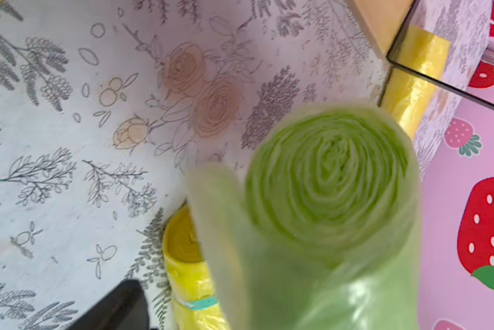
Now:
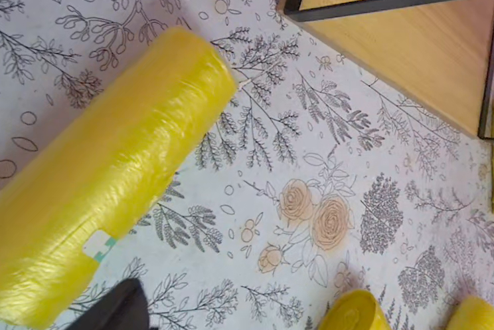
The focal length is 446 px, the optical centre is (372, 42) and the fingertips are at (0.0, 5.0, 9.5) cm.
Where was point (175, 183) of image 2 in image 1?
out of view
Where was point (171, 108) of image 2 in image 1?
out of view
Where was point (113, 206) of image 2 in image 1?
out of view
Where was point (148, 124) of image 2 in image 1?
out of view
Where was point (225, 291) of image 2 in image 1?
[57, 163]
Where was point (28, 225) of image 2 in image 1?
out of view
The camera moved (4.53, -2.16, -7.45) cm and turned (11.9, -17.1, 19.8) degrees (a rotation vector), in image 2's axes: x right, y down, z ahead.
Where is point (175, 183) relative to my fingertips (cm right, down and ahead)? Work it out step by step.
Match in image 1: out of view, so can't triangulate
Depth ≈ 25.9 cm
Right of the camera ≈ -11.4 cm
Down from the camera ≈ 7.7 cm
From the fingertips = (right, down, depth) - fingertips = (-11.4, 7.7, 25.9) - (0.0, 5.0, 9.5) = (-11.4, 2.7, 16.4) cm
Between the fingers? no
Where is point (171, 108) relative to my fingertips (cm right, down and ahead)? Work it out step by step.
Match in image 1: out of view, so can't triangulate
Depth ≈ 21.9 cm
Right of the camera ≈ -9.8 cm
Down from the camera ≈ 3.0 cm
From the fingertips = (right, down, depth) - fingertips = (-9.8, 3.0, 21.9) - (0.0, 5.0, 9.5) = (-9.8, -2.0, 12.4) cm
Between the fingers? no
